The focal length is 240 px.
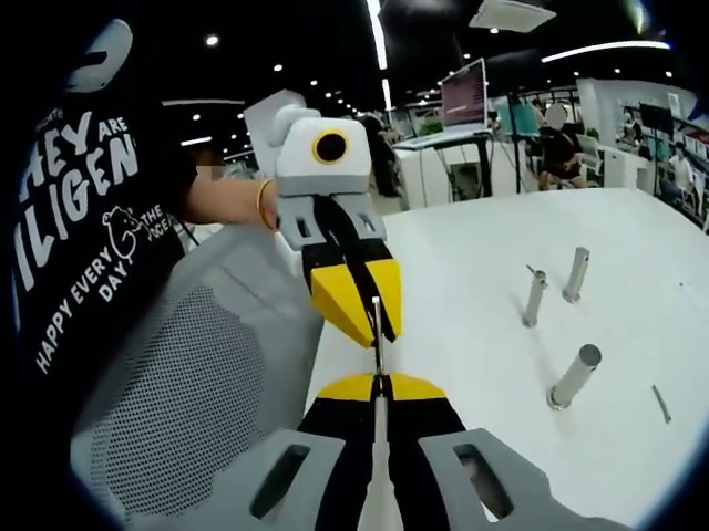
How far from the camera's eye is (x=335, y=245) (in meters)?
0.140

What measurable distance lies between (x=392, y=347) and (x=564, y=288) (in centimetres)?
23.1

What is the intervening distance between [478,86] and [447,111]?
26.3cm

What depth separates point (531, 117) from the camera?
1121 millimetres

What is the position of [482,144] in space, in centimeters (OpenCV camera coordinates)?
(41.5, -46.2, 69.8)

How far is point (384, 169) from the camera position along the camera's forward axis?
3422 mm

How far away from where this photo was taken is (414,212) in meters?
0.544

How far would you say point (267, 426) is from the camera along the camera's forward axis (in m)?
0.198

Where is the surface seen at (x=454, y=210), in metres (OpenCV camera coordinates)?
(0.198, -0.138, 0.505)

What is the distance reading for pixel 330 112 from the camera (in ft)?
14.458

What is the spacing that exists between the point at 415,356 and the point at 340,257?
0.452ft

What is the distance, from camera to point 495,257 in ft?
1.038

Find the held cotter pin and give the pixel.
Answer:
(377, 358)

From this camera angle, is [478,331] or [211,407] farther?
[478,331]

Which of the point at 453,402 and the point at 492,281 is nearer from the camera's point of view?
the point at 453,402

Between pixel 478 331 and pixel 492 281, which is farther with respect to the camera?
pixel 492 281

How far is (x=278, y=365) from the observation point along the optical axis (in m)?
0.257

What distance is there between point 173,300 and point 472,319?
1.026 feet
